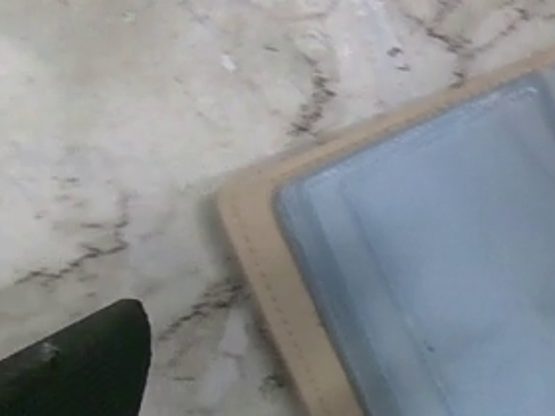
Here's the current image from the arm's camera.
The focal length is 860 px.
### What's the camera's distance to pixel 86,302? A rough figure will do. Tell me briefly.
Estimated at 8 inches.

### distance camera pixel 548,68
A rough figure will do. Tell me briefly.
Roughly 8 inches from the viewpoint.

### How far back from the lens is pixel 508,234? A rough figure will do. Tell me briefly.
Somewhere near 8 inches.

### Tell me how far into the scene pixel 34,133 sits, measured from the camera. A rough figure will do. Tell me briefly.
8 inches or so.

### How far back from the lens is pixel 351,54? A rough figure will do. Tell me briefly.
8 inches.

